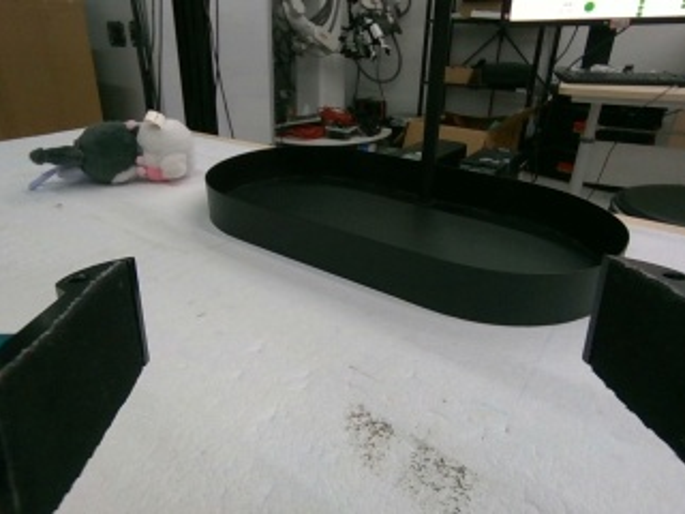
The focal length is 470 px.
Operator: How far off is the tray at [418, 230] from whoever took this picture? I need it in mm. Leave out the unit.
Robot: 340
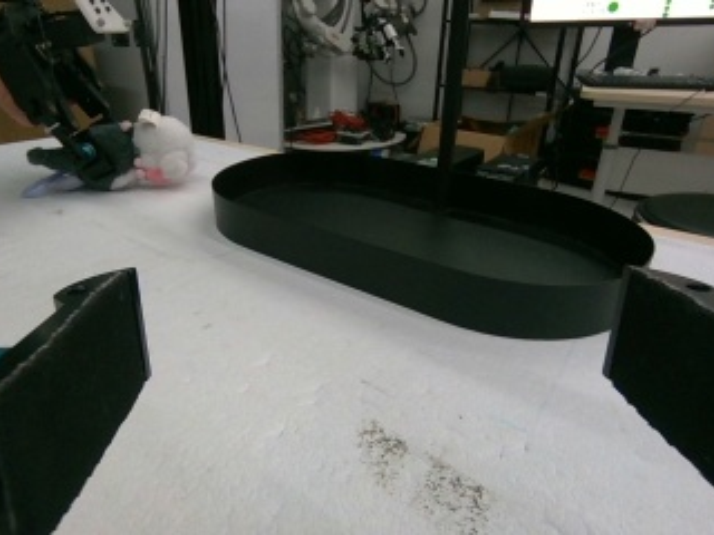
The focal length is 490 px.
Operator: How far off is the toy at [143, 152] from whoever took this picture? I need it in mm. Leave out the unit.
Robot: 409
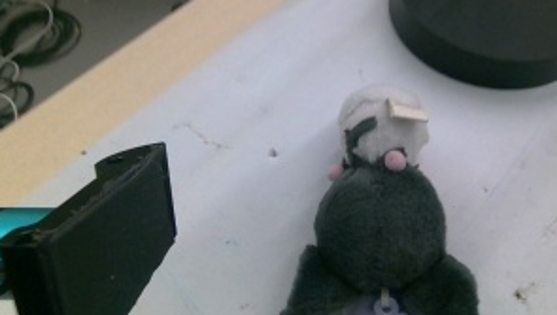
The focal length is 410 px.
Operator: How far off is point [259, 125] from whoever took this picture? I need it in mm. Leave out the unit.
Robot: 268
